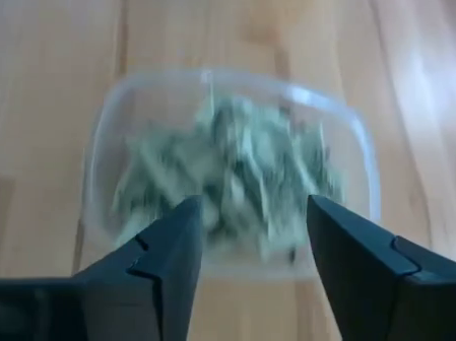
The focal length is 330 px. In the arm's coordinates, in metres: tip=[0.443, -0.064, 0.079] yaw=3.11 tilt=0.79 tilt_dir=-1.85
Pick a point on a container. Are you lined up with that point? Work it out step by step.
Container: at (153, 98)
Where the gripper would land if lowered vertically: (224, 240)
Error right in the picture ~ -0.042 m
Error up in the picture ~ 0.088 m
Picture right, in the arm's axes = (cos(yaw), sin(yaw)) = (cos(3.11), sin(3.11)) = (-1.000, 0.032)
Picture up, in the arm's axes = (-sin(yaw), cos(yaw)) = (-0.032, -1.000)
Move = error right * picture right + error up * picture up = -0.042 * (-1.000, 0.032) + 0.088 * (-0.032, -1.000) = (0.039, -0.089) m
Target = tip + move = (0.443, -0.064) + (0.039, -0.089) = (0.482, -0.153) m
Length of the move = sqrt(0.039**2 + (-0.089)**2) = 0.097 m
Lined up (within 0.02 m)? 0.097 >= 0.02, so no
